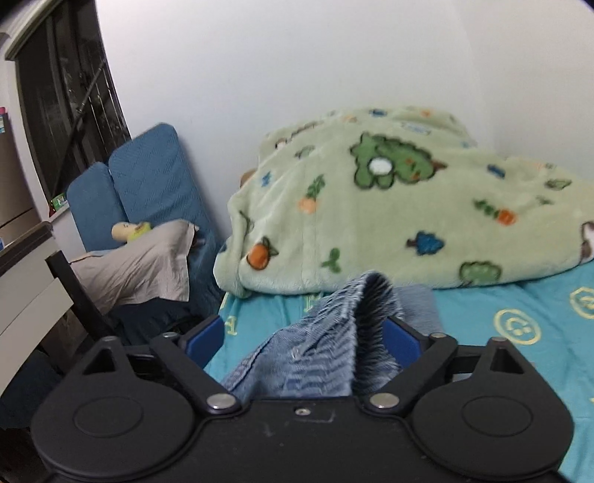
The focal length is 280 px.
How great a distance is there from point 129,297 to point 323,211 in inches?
23.15

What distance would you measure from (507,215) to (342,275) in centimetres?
31.2

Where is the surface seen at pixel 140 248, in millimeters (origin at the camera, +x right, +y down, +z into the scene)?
(-457, -17, 679)

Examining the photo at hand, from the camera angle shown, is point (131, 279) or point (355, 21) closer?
point (131, 279)

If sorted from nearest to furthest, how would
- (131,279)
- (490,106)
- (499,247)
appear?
(499,247)
(131,279)
(490,106)

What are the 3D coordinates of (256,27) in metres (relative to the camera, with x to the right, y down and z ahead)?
(-0.168, -0.808, 0.727)

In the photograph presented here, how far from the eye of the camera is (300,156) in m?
0.608

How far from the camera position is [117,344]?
0.077m

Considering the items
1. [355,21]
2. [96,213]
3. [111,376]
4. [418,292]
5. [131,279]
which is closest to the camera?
[111,376]

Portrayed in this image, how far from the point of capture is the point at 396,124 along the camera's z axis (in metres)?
0.585

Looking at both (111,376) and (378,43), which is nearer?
(111,376)

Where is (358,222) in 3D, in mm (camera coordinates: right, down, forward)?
(91, -53, 449)

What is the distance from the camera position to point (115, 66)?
2.461 feet

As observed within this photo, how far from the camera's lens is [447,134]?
0.587m

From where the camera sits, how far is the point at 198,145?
928 millimetres

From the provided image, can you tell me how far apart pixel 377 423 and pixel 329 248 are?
404 millimetres

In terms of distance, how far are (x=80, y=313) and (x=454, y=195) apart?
2.576ft

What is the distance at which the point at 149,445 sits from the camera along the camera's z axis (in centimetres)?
3.9

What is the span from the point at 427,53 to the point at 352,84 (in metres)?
0.339

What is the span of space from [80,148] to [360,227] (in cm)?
143.5

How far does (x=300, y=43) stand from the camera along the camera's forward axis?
2.493 ft

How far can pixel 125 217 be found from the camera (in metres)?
0.929

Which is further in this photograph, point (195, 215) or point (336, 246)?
point (195, 215)
